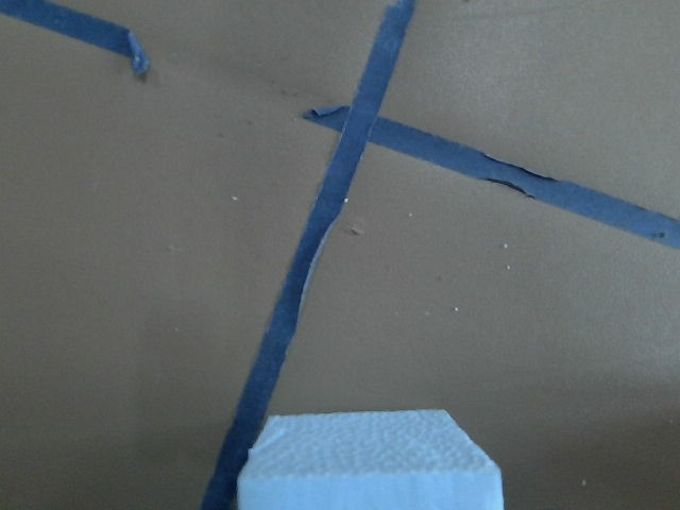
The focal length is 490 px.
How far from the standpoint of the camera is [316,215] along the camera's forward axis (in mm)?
174

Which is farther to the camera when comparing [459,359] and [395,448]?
[459,359]

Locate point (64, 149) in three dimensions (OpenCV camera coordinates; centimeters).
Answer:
(-9.9, -3.7, 17.6)

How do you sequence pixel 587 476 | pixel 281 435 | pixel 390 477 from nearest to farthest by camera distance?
pixel 390 477, pixel 281 435, pixel 587 476

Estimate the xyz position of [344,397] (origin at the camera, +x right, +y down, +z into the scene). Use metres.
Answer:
(0.001, 0.050, 0.170)

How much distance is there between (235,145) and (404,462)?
11.9cm

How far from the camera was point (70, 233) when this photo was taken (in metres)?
0.17

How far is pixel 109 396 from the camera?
17.0cm

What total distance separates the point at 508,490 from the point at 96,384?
0.15m

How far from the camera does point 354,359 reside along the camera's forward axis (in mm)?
171

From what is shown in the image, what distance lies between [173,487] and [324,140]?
0.430ft

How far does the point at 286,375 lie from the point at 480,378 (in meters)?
0.07

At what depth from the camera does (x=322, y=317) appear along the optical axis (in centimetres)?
17.2

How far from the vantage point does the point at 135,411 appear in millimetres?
170

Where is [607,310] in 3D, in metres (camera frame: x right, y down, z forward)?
(0.093, 0.020, 0.171)

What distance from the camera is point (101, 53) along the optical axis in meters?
0.18

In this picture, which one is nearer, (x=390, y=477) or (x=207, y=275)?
(x=390, y=477)

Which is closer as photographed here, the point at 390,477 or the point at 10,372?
the point at 390,477

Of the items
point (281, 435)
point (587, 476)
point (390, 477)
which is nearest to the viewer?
point (390, 477)

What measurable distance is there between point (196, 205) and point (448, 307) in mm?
96

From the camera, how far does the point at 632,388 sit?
169 mm

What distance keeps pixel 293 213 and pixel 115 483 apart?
0.11 meters

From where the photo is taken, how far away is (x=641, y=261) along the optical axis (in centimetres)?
17.2
